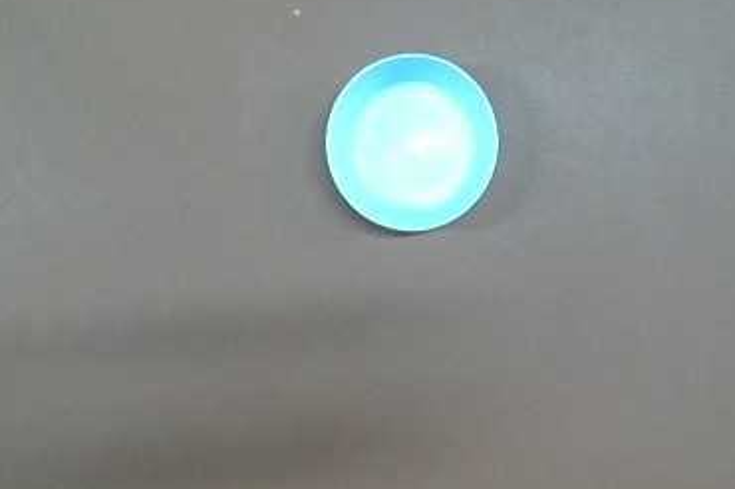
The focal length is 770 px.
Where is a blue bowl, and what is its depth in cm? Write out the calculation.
Location: (412, 132)
Edges: (412, 54), (412, 231)
Size in pixels = 231 - 54 = 177 px
Actual size ~ 12.4 cm
Distance = focal length * actual size / size in pixels = 770 * 12.4 / 177 = 53.9 cm
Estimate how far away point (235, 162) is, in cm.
58.0
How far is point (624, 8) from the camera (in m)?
0.549
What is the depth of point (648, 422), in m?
0.607
